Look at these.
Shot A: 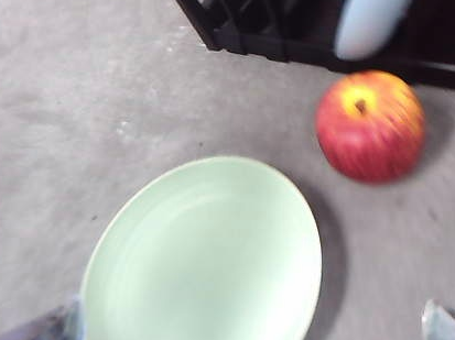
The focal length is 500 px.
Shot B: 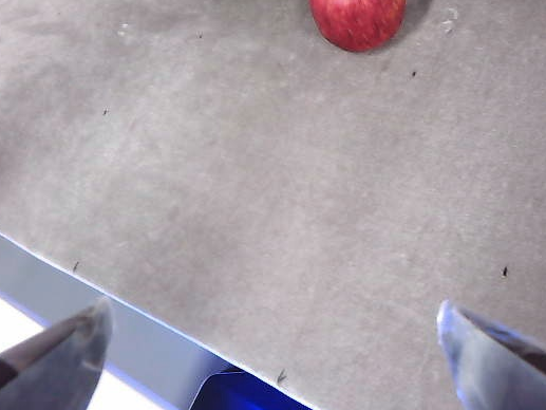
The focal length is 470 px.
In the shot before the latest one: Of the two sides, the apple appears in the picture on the right.
